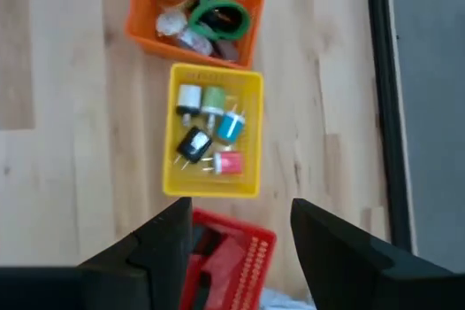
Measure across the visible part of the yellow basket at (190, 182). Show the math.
True size ≈ 15.3 cm
Edge pixels: (210, 196), (217, 67)
Size in pixels = sqrt((217 - 210)^2 + (196 - 67)^2) = 129 px
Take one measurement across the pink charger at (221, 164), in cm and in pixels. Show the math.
True size ≈ 2.9 cm
Edge pixels: (221, 151), (221, 174)
Size in pixels = 174 - 151 = 23 px
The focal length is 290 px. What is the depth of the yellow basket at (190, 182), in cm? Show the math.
Distance = focal length * true size / size in pixels = 290 * 15.3 / 129 = 34.4 cm
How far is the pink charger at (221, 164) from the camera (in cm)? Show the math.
Distance = focal length * true size / size in pixels = 290 * 2.9 / 23 = 36.6 cm
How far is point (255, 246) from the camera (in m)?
0.37
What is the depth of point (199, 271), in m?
0.36
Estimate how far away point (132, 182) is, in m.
0.37
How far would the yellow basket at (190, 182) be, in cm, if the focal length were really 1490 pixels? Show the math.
Distance = focal length * true size / size in pixels = 1490 * 15.3 / 129 = 176.7 cm
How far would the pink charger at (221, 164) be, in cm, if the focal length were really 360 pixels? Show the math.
Distance = focal length * true size / size in pixels = 360 * 2.9 / 23 = 45.4 cm
